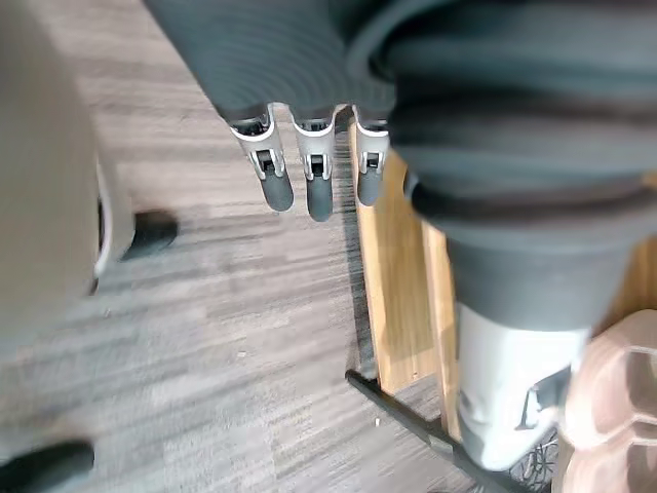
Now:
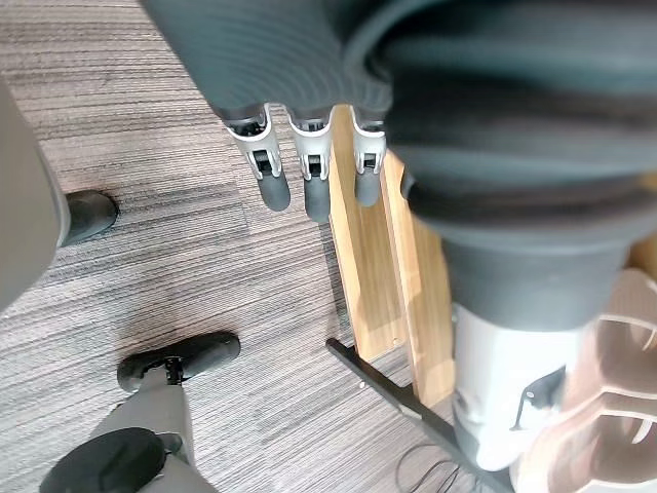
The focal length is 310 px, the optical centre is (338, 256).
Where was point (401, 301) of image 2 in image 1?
[434, 330]
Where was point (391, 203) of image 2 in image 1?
[429, 237]
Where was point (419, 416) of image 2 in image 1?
[449, 447]
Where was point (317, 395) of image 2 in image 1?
[334, 429]
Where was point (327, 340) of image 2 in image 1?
[347, 371]
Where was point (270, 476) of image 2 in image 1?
out of view
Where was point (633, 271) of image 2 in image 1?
[654, 312]
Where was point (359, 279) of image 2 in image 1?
[386, 311]
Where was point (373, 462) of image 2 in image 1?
out of view
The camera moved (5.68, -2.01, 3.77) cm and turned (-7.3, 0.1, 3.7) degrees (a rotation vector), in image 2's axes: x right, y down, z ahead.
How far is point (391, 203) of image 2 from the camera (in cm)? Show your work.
Match in image 1: (429, 237)
Lens distortion: small
With the camera's turn undone = (429, 237) rotated by (7.3, -0.1, -3.7) degrees = (427, 191)
Parallax in x = 427 - 391 = 36 px
Pixels from centre = 427 - 338 = 89 px
Depth = (focal length × move right - pixels from centre × move ahead) / parallax = (310 × 5.68 - 89 × 3.77) / 36 = (1760.8 - 335.53) / 36 = 1425.27 / 36 = 39.6 cm
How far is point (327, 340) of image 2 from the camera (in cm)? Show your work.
Match in image 1: (347, 371)
Lens distortion: small
With the camera's turn undone = (347, 371) rotated by (7.3, -0.1, -3.7) degrees = (352, 327)
Parallax in x = 352 - 327 = 25 px
Pixels from centre = 352 - 338 = 14 px
Depth = (focal length × move right - pixels from centre × move ahead) / parallax = (310 × 5.68 - 14 × 3.77) / 25 = (1760.8 - 52.78) / 25 = 1708.02 / 25 = 68.3 cm
